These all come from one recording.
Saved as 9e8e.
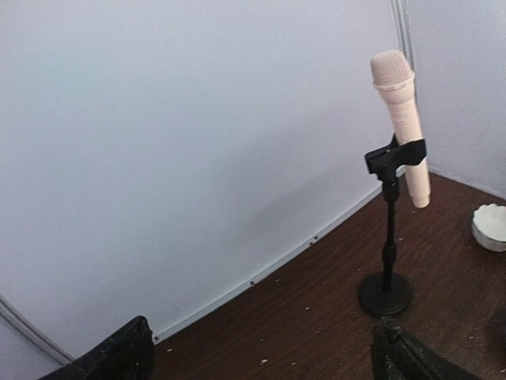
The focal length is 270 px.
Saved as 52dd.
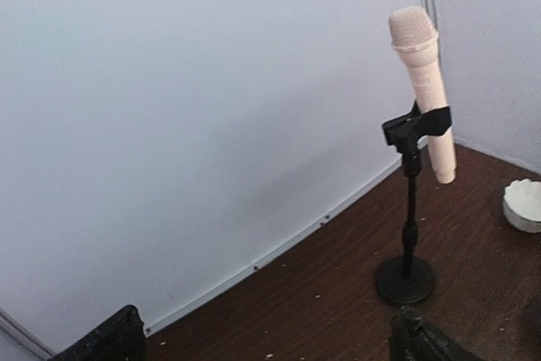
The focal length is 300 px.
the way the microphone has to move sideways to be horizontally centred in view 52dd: left.
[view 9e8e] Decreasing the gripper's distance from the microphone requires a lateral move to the right.
